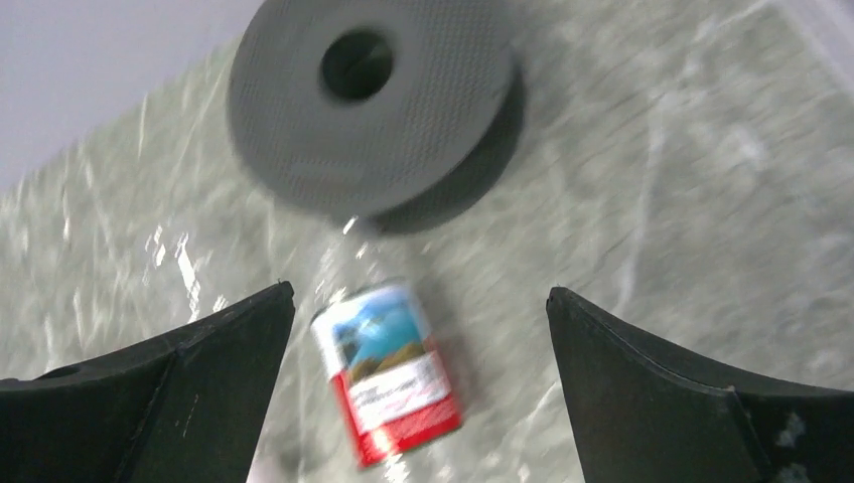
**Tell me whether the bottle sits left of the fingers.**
Yes.

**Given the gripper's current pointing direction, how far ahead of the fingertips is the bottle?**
0.017 meters.

